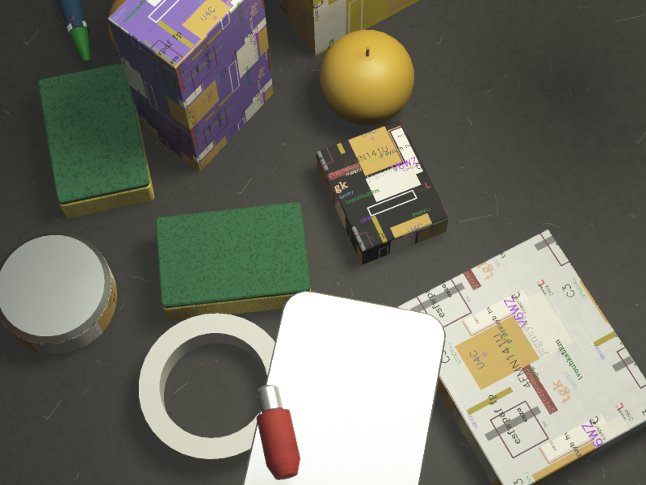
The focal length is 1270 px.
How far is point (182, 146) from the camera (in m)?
0.959
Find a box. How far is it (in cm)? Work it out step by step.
Position in the image: (381, 191)
Edge pixels: (357, 137), (407, 246)
Apparent span = sqrt((407 - 357)^2 + (246 - 137)^2) = 120 px
Actual span ≈ 9.1 cm
Depth = focal length * actual span / apparent span = 1270 * 9.1 / 120 = 96.3 cm
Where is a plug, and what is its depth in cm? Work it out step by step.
Position in the image: (277, 434)
Edge pixels: (266, 384), (286, 478)
Apparent span = sqrt((286 - 266)^2 + (478 - 384)^2) = 96 px
Actual span ≈ 4.6 cm
Depth = focal length * actual span / apparent span = 1270 * 4.6 / 96 = 60.9 cm
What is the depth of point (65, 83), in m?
0.974
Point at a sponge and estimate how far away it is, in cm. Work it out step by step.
Position in the image: (94, 141)
Edge pixels: (80, 71), (108, 209)
Apparent span = sqrt((108 - 80)^2 + (209 - 71)^2) = 141 px
Actual span ≈ 11.1 cm
Depth = focal length * actual span / apparent span = 1270 * 11.1 / 141 = 100.0 cm
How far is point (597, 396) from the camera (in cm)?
87.9
